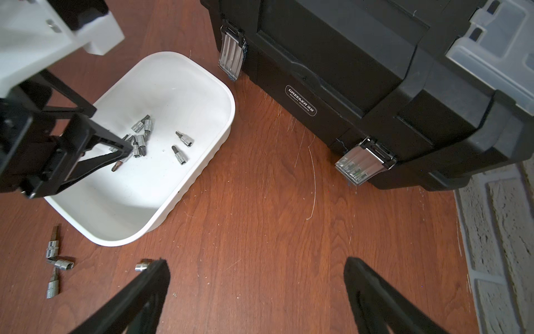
In gripper-forward terms, how far away is the white storage box near (115, 205) from the tips? Answer: 0.158 m
In gripper-forward terms, how far away is the big black toolbox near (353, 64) from the tips? Answer: 0.147 m
Relative to the claw's center line in the wrist camera, how far up or down is the big black toolbox? Answer: 0.088 m up
Exercise: find the lateral displacement from the fingertips to the big black toolbox. Answer: 0.093 m to the right
Does the white storage box near (115, 205) lie left or right of the jaws? Answer: Left
